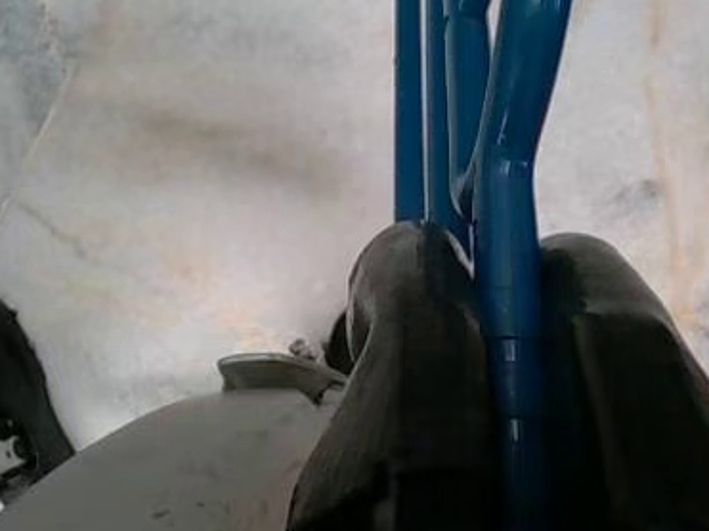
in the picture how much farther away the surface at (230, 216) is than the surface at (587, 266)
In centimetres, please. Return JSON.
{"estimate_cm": 53.6}
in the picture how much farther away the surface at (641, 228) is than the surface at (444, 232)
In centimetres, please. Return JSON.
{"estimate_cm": 50.7}
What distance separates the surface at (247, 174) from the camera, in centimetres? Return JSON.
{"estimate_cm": 61.3}
